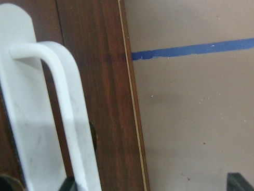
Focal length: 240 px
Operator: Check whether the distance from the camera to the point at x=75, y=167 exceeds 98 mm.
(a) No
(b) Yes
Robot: b
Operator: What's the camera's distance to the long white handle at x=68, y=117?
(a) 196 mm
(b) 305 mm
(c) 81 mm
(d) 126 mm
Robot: d
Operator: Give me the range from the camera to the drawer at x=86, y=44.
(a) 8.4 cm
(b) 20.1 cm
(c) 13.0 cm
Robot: b
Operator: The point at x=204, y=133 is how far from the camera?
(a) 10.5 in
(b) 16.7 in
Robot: a
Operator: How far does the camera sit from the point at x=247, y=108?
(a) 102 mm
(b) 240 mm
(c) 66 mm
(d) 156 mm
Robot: b
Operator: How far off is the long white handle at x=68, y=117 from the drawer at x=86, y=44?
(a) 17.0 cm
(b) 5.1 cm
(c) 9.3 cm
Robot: c
